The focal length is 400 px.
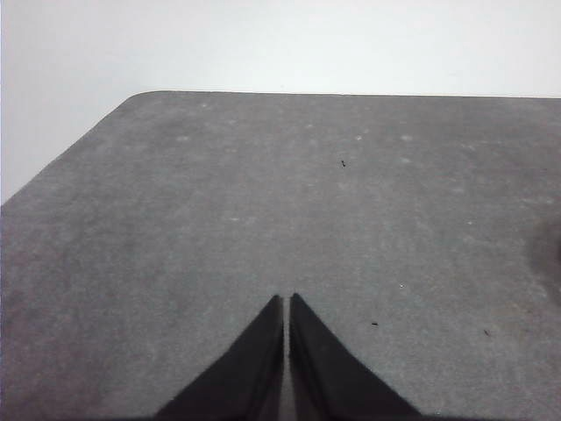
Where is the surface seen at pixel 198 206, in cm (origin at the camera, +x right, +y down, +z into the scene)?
(-8.6, -0.4, 38.7)

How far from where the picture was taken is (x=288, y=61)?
0.663 meters

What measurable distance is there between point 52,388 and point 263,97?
1.786ft

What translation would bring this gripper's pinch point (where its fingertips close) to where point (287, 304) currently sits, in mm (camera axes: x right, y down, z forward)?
(-1, 37, 158)

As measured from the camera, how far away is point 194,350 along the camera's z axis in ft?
0.815

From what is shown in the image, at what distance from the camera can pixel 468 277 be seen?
308 mm

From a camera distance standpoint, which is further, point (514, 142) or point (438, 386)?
point (514, 142)

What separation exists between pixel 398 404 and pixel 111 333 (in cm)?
23.5

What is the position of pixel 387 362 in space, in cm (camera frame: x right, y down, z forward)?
(6.1, 9.2, 24.3)

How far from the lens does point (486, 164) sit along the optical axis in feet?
1.548

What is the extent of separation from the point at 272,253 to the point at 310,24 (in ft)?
1.481

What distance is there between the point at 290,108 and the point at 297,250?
359mm

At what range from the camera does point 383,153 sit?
0.492 meters

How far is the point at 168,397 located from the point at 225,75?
0.563 m

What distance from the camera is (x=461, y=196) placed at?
41.0cm

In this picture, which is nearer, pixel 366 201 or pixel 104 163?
pixel 366 201

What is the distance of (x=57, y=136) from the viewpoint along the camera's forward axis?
0.729 meters

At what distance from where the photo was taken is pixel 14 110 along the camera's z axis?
70.2cm

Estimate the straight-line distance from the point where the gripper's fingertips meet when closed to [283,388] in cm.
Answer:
12.7

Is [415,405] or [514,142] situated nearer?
[415,405]

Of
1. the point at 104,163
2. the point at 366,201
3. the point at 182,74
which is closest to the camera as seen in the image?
the point at 366,201

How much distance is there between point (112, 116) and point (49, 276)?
36.1 cm

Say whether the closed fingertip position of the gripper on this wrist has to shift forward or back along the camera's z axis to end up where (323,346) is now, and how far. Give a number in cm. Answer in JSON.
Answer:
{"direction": "back", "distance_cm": 3.4}

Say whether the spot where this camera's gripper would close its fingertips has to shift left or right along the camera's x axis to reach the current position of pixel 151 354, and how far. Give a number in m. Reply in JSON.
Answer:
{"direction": "left", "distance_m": 0.084}

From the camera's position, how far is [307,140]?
524 millimetres

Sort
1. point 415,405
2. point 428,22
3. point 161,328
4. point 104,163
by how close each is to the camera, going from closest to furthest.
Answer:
point 415,405
point 161,328
point 104,163
point 428,22

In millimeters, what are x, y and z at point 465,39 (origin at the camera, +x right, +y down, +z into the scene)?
(286, -276, 641)
